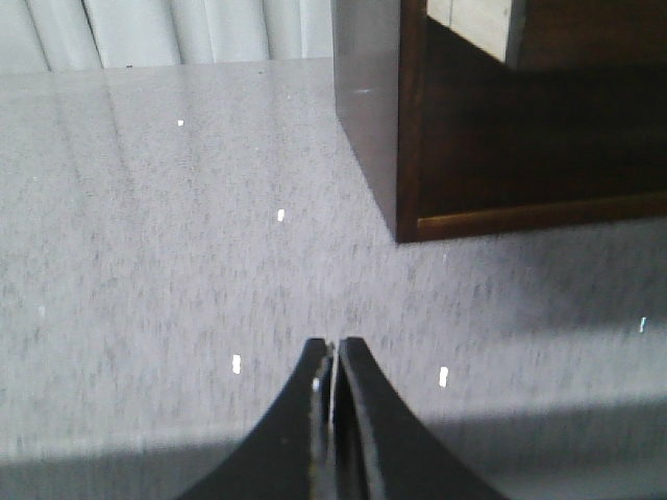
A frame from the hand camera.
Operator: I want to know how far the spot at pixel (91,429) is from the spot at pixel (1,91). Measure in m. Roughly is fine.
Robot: 0.58
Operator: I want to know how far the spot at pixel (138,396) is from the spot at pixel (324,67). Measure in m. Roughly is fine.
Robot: 0.55
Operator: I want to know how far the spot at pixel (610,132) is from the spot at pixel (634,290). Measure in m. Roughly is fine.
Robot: 0.08
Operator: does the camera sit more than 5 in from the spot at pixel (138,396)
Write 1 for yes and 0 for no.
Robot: 1
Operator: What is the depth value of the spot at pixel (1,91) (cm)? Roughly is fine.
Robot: 61
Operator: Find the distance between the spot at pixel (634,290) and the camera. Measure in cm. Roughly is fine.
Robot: 24
